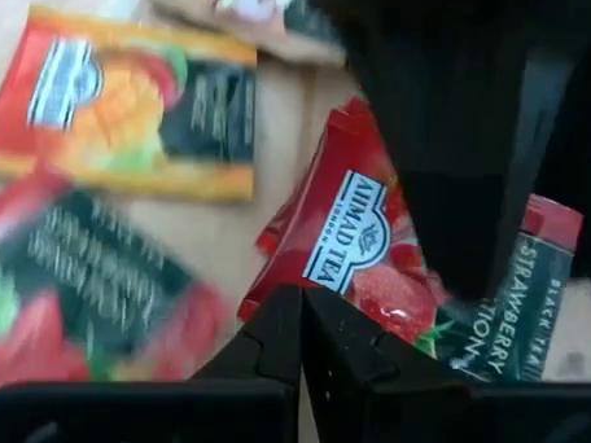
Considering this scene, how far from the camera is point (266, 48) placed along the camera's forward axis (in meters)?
0.133

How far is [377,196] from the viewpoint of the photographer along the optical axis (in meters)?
0.111

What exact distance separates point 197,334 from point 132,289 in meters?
0.017

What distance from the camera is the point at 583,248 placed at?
11.4 cm

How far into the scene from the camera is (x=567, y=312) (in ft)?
0.393

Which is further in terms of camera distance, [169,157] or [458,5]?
[169,157]

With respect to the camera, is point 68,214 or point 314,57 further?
point 314,57

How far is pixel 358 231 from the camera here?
10.7 cm

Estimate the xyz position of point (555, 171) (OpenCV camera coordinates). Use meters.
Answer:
(0.070, -0.014, 0.121)

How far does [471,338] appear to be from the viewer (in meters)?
0.099

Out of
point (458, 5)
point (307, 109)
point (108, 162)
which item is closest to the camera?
point (458, 5)

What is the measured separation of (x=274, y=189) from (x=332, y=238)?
0.067 ft

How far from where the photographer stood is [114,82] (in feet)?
0.374

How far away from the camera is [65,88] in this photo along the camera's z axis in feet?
0.358

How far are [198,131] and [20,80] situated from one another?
0.050m

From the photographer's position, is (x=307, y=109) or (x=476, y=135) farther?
(x=307, y=109)

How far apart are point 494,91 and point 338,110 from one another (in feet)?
0.163

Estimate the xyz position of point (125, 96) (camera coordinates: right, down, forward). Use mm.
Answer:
(-47, -34, 113)

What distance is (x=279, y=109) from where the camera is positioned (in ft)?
0.409

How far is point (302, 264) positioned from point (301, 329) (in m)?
0.024

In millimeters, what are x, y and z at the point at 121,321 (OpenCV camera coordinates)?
(-36, 21, 85)

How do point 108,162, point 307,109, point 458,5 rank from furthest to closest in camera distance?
point 307,109 → point 108,162 → point 458,5

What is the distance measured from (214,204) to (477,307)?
0.067 m
